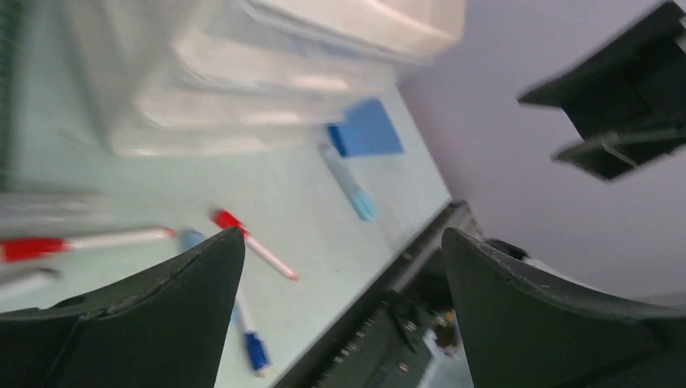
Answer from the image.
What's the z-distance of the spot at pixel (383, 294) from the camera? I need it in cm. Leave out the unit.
48.4
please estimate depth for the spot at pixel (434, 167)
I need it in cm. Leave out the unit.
75.3
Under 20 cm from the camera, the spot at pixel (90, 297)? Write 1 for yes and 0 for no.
1
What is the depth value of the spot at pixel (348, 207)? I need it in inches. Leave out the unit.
19.2
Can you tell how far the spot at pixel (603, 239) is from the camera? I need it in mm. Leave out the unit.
672
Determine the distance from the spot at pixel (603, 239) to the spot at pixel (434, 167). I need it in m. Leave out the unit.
0.355
